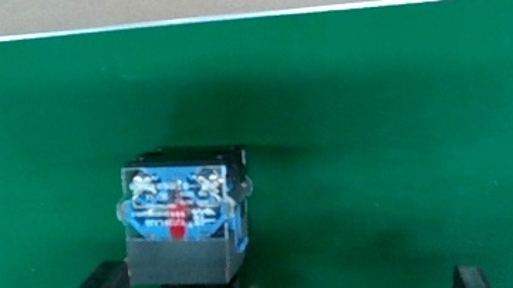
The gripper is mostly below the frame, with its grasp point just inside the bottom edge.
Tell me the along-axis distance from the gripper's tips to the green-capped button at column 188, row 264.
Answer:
6 mm.
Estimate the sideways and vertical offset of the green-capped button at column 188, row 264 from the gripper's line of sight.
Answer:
33 mm to the left, 2 mm up.
